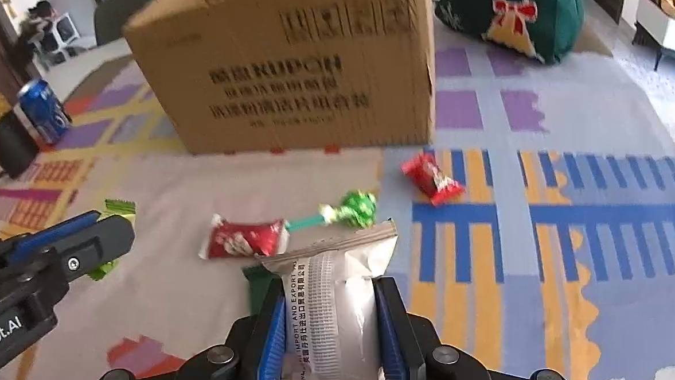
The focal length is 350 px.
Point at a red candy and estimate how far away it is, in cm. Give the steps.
Position in the image: (423, 171)
Edge pixels: (413, 157), (452, 199)
Size in the image = √((452 − 413)² + (199 − 157)²) = 57 px
Physical size ≈ 4.2 cm
Distance = focal length × physical size / size in the image = 350 × 4.2 / 57 = 25.8 cm
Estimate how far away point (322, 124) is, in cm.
28.1
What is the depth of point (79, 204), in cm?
33.5
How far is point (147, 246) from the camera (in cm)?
27.3
